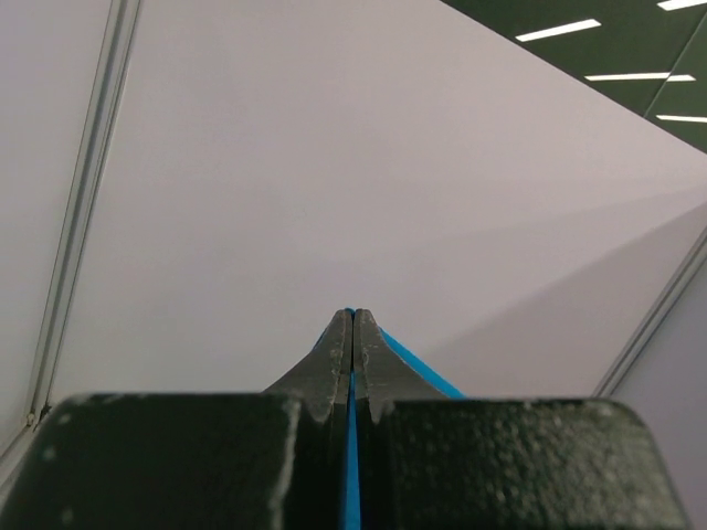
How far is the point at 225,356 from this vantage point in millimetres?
889

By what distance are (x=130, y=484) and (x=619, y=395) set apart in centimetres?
126.2

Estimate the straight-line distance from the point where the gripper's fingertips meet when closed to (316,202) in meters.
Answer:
0.672

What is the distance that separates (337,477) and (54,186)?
31.14 inches

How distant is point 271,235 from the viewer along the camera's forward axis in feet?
2.673

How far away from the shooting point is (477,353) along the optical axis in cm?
97.4

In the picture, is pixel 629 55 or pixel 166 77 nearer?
pixel 166 77

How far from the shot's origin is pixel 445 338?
37.31 inches

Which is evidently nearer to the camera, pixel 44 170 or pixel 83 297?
pixel 44 170

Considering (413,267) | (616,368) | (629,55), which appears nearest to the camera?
(413,267)

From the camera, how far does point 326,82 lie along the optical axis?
0.724 m

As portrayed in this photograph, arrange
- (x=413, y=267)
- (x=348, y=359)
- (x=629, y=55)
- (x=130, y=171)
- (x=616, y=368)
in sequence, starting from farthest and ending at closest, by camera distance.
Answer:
(x=629, y=55), (x=616, y=368), (x=413, y=267), (x=130, y=171), (x=348, y=359)

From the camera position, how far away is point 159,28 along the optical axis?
0.670 m

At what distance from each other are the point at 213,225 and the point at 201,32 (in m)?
0.318

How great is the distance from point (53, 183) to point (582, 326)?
3.537ft

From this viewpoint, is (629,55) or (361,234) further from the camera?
(629,55)

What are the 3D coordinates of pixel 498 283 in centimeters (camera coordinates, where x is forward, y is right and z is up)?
(91.4, 30.0, -3.1)

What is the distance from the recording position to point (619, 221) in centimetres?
89.7

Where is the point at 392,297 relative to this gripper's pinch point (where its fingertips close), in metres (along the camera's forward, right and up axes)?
(0.745, 0.075, -0.042)

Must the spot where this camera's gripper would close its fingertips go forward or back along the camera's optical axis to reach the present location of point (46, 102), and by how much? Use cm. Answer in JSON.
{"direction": "forward", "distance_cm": 42.6}

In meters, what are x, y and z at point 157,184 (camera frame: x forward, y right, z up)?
(0.757, -0.352, 0.147)

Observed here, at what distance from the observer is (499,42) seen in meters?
0.729

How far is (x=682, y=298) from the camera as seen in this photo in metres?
0.991

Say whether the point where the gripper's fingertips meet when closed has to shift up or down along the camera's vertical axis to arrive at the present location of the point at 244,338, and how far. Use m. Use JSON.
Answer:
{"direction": "down", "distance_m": 0.125}

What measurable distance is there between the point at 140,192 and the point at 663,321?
1169 millimetres

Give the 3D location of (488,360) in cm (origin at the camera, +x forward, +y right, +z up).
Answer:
(98.5, 30.1, -21.0)

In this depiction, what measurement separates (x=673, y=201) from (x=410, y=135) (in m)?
0.588
